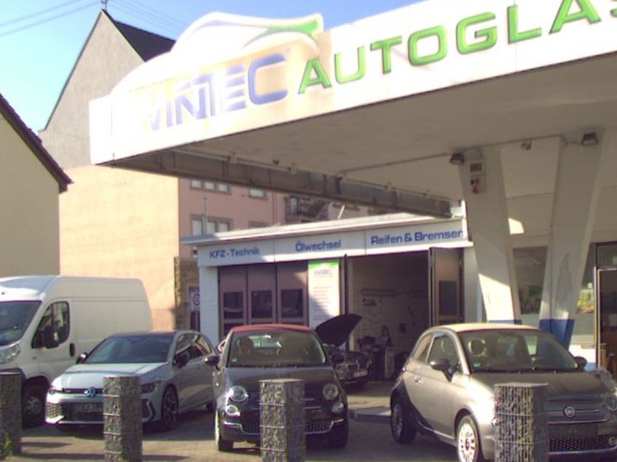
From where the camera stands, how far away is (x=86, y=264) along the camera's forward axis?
45.4 m

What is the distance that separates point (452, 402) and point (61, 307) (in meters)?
7.53

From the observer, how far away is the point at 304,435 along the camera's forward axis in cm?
764

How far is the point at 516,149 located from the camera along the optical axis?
12994 mm

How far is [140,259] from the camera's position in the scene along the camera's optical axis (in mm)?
42710

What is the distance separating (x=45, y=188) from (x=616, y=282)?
76.5 feet

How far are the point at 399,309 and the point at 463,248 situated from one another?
5202 millimetres

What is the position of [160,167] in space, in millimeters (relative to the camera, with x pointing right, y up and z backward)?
(-2045, 835, -11970)

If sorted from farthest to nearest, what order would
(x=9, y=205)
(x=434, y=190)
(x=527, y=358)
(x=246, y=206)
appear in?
1. (x=246, y=206)
2. (x=9, y=205)
3. (x=434, y=190)
4. (x=527, y=358)

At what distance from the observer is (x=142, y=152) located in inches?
419

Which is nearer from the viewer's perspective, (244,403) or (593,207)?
(244,403)

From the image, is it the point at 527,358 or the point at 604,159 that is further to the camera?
the point at 604,159

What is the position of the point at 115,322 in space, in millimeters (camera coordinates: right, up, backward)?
(-3581, -1654, -15786)

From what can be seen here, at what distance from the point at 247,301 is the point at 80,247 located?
23.9m

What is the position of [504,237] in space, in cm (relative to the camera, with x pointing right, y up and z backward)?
(278, -10, -1238)

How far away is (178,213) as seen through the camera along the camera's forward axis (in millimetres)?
41382

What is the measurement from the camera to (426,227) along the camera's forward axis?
20.5 meters

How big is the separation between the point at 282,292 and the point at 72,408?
11.8 meters

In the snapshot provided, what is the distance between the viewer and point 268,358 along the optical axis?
35.0ft

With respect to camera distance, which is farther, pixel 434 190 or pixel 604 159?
pixel 434 190

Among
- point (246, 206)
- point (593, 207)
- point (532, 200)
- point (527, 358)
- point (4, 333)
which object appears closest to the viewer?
point (527, 358)

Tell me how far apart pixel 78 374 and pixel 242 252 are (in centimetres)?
1204

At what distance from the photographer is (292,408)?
7.56m
